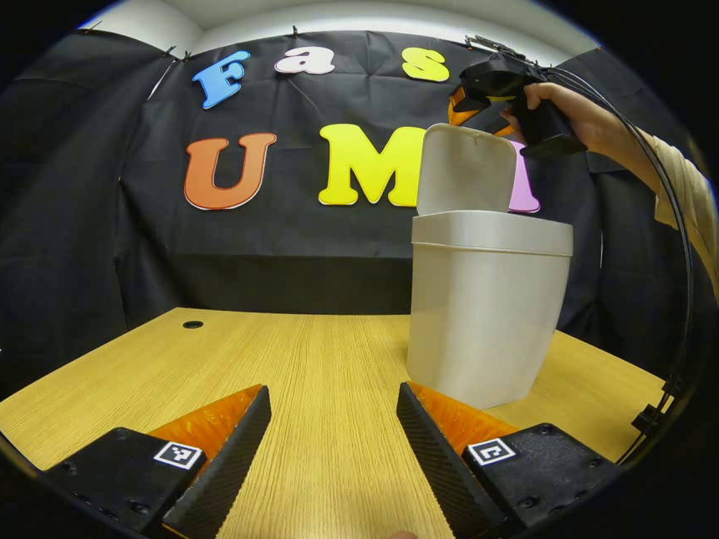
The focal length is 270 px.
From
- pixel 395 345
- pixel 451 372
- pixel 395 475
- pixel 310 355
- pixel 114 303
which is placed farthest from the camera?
pixel 114 303

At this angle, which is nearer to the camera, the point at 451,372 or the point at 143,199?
the point at 451,372

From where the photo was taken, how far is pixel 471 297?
0.250 m

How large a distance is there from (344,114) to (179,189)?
0.561 m

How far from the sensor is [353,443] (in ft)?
0.732

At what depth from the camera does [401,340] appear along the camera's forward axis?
515 mm

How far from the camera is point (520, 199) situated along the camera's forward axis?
2.304 feet

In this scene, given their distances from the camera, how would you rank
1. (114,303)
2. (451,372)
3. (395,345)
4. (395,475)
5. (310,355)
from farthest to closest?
1. (114,303)
2. (395,345)
3. (310,355)
4. (451,372)
5. (395,475)

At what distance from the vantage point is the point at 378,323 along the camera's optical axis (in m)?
0.614

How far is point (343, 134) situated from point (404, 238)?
1.264 ft

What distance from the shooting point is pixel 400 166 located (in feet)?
2.315

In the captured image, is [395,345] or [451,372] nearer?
[451,372]

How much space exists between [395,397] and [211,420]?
0.922 ft

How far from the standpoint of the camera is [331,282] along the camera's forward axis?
0.689 m

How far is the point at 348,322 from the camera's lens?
1.989ft

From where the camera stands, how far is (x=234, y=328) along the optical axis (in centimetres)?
51.3

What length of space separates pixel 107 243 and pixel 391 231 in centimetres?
85.4

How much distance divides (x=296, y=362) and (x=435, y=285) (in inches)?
10.19

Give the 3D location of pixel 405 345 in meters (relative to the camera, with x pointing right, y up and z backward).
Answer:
(0.092, -0.165, -0.494)

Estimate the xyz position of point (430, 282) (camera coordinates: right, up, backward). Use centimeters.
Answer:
(8.8, -1.7, -32.3)

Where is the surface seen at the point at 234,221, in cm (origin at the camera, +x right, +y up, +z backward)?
(-33.6, 15.2, -66.1)

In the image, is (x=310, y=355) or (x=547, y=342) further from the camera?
(x=310, y=355)

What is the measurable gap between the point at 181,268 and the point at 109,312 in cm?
31.2
